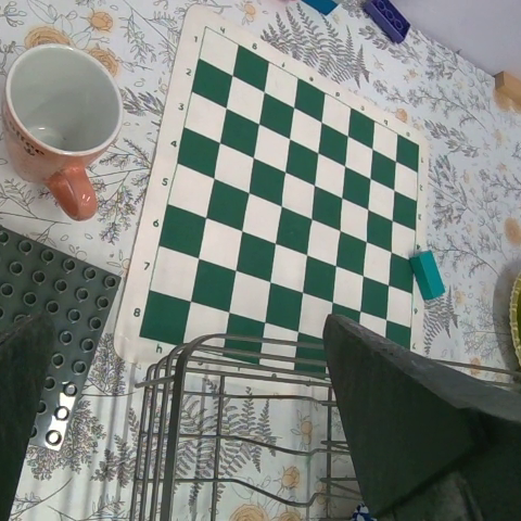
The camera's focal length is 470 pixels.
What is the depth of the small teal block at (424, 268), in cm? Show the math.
Real size ~ 5.1 cm
Edge pixels: (419, 253), (435, 297)
Size in pixels = sqrt((435 - 419)**2 + (297 - 253)**2) = 47 px
Distance = focal length * real size / size in pixels = 470 * 5.1 / 47 = 51.0 cm
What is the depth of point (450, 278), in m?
0.54
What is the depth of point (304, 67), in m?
0.49
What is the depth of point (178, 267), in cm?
37.9
